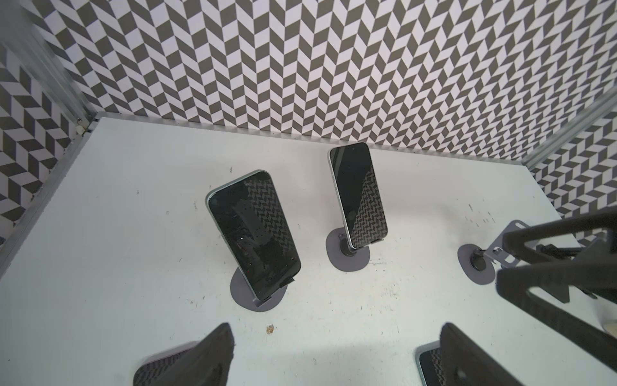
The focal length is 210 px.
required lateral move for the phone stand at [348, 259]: right
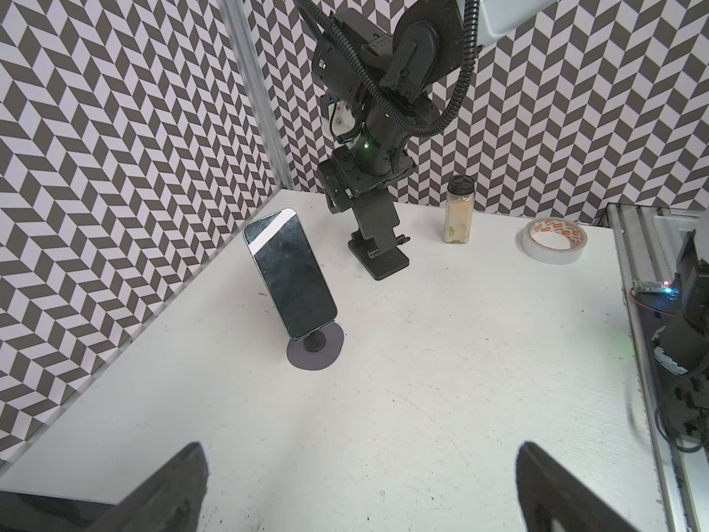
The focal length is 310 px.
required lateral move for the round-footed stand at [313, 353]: left
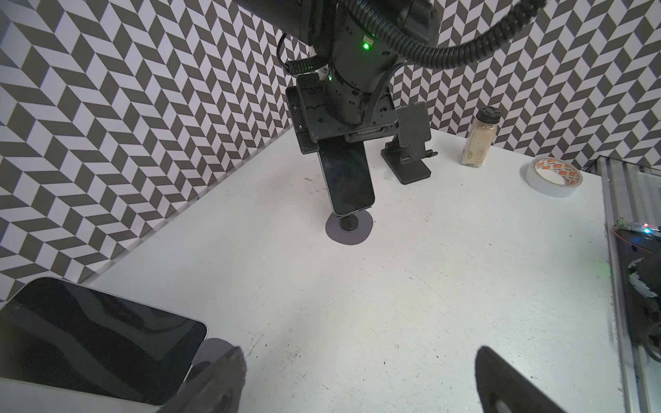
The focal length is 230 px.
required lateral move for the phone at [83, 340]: left
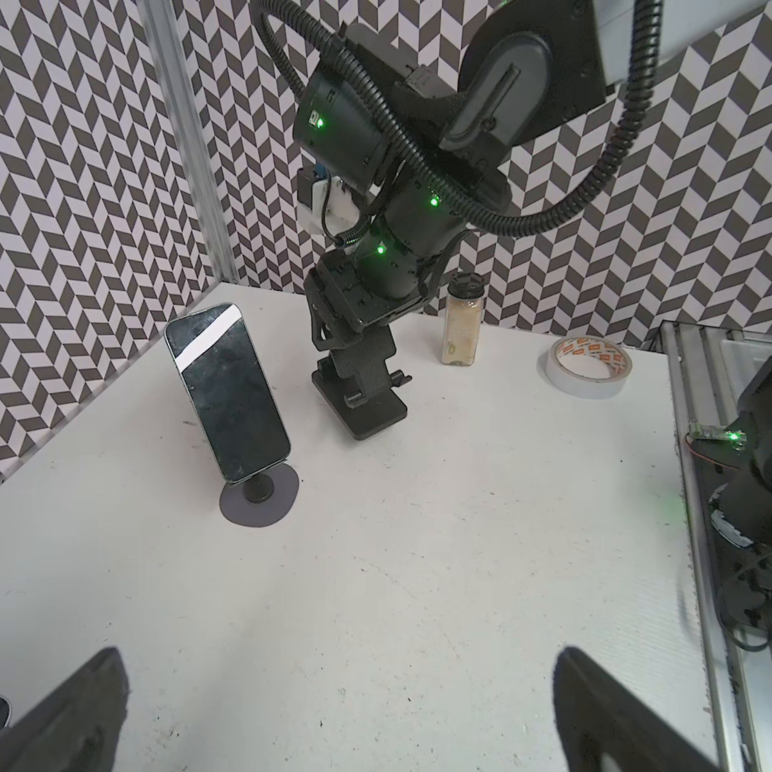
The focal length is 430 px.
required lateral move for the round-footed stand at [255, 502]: left
